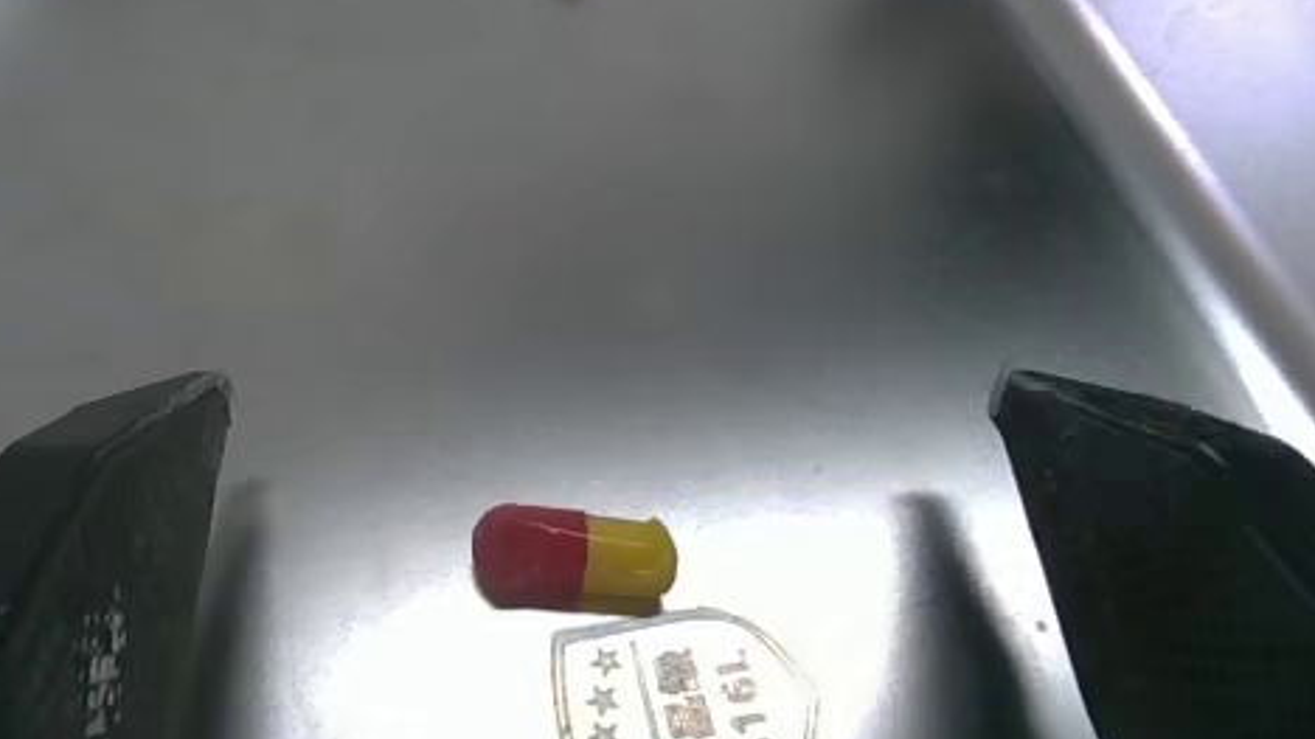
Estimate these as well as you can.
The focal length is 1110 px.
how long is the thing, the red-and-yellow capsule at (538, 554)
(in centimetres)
Best guess, 1.9 cm.

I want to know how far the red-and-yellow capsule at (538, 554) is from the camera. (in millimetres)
104 mm or so.

